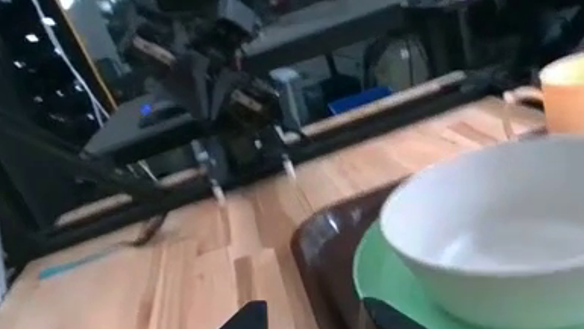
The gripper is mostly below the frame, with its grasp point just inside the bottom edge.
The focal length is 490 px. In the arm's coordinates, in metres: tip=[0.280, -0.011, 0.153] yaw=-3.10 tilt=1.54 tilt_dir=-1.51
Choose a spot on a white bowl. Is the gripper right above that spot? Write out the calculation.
White bowl: at (543, 234)
Going straight down, the gripper lands: below the picture
Gap right in the picture: about 0.157 m
Gap up in the picture: about 0.235 m
Picture right, in the arm's axes = (cos(yaw), sin(yaw)) = (cos(-3.10), sin(-3.10)) = (-0.999, -0.042)
Picture up, in the arm's axes = (-sin(yaw), cos(yaw)) = (0.042, -0.999)
Move = gap right * picture right + gap up * picture up = 0.157 * (-0.999, -0.042) + 0.235 * (0.042, -0.999) = (-0.147, -0.241) m
Goal = tip + move = (0.280, -0.011) + (-0.147, -0.241) = (0.133, -0.252) m
Length of the move = sqrt((-0.147)^2 + (-0.241)^2) = 0.282 m
Lined up (within 0.02 m)? 0.282 >= 0.02, so no
